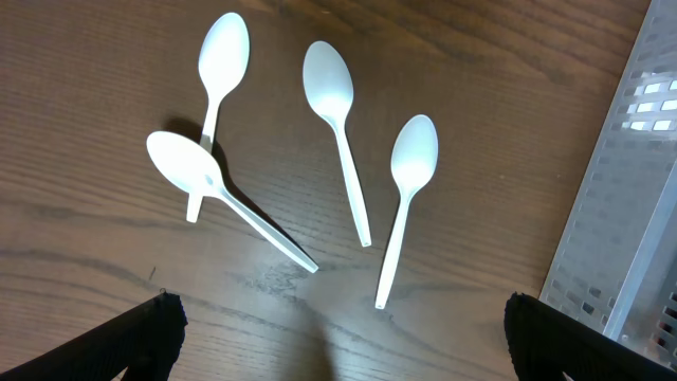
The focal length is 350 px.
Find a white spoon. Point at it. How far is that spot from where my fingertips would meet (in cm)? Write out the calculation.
Where the fingertips would meet: at (337, 313), depth: about 9.5 cm
White spoon: at (328, 83), depth: about 26.6 cm
Forward = object depth - fingertip depth = 26.6 - 9.5 = 17.1 cm
Right of the fingertips: about -0.9 cm
Down from the fingertips: about -11.7 cm
Total distance = sqrt(forward^2 + right^2 + down^2) = sqrt(17.1^2 + (-0.9)^2 + (-11.7)^2) = 20.7 cm
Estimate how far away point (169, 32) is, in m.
0.26
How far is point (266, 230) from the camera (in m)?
0.29
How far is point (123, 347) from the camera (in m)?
0.07
